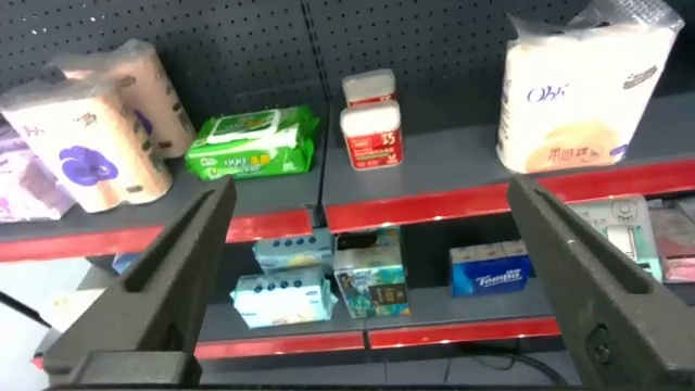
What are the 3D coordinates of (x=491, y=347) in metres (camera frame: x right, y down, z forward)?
(0.431, 0.421, 1.040)

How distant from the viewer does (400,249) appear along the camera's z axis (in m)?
0.687

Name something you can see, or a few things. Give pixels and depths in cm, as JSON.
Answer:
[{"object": "red-and-white jars", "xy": [370, 137], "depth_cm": 49.3}, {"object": "green wipes", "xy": [255, 141], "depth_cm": 53.8}]

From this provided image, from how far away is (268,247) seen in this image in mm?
880

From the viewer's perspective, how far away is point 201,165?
1.856ft

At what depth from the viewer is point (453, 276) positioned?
0.729 meters

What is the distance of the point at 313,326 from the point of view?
817 mm

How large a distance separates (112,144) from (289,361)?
33.07 inches

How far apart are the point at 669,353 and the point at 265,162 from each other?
534 millimetres

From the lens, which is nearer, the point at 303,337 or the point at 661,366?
the point at 661,366

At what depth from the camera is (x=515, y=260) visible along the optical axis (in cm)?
69.4

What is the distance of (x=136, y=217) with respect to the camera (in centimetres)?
57.9

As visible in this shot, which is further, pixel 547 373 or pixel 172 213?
pixel 547 373

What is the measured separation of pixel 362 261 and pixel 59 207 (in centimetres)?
55.9

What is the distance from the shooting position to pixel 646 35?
352 mm

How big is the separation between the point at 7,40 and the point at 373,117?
0.711m

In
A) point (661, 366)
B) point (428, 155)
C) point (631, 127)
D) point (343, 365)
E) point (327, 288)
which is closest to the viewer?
point (661, 366)

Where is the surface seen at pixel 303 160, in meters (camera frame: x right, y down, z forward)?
(-0.067, -0.070, 0.552)
